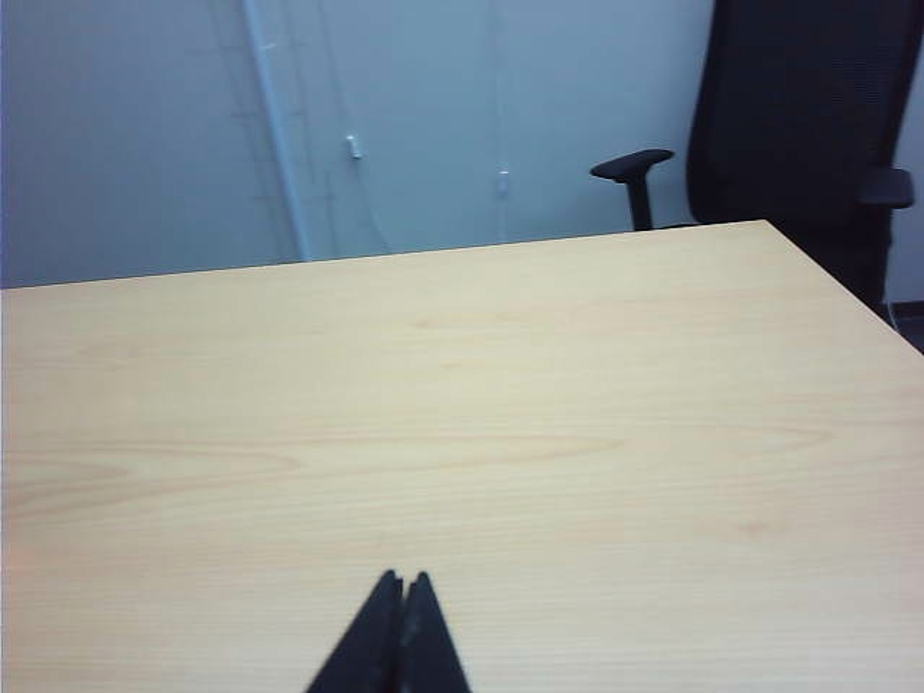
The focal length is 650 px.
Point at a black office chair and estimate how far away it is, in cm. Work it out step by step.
Position in the image: (802, 130)
Edges: (689, 141), (892, 153)
Apparent size = sqrt((892 - 689)^2 + (153 - 141)^2) = 203 px
Real size: about 42.0 cm
Depth = focal length * real size / apparent size = 650 * 42.0 / 203 = 134.5 cm
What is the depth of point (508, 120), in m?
1.686
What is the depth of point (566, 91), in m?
1.647
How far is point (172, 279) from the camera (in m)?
0.733
